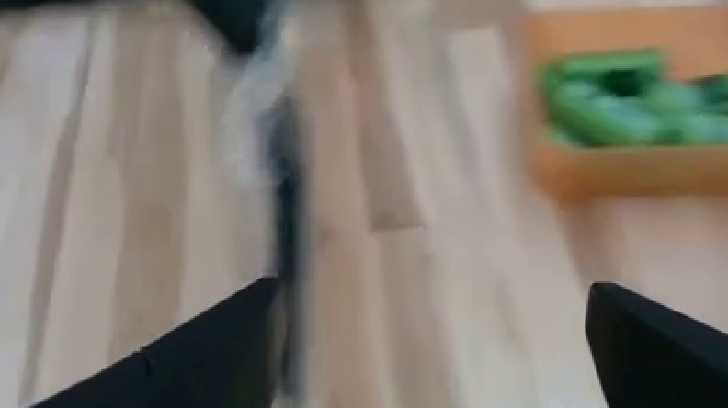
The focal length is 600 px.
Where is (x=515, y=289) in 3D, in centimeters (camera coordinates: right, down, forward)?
(10.0, 5.6, 39.1)

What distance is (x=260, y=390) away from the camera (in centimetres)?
9.4

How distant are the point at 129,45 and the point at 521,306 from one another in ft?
1.34

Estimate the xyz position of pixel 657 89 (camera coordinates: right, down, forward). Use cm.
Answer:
(21.6, -8.4, 43.1)

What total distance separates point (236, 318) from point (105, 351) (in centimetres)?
34.9

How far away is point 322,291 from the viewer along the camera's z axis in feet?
1.32

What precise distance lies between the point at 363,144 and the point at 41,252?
24.7 centimetres

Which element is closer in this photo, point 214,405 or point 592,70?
point 214,405

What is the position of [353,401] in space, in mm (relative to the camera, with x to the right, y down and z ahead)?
(-6, 120, 362)

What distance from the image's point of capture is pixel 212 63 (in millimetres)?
524

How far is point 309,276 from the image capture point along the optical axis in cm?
40.8

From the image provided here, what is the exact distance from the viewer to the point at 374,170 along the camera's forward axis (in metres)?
0.45

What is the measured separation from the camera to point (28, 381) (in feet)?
1.26

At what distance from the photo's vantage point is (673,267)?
1.279ft

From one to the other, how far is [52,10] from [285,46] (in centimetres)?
24.0

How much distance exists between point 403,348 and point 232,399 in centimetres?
30.6

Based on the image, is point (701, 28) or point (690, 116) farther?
point (701, 28)

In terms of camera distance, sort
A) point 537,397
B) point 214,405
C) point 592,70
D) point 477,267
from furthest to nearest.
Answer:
1. point 592,70
2. point 477,267
3. point 537,397
4. point 214,405

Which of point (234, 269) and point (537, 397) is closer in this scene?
point (537, 397)

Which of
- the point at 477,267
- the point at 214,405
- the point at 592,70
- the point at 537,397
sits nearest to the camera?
the point at 214,405

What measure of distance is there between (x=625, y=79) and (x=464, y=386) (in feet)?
0.84

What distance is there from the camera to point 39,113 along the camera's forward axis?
1.663 ft

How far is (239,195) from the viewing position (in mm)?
447
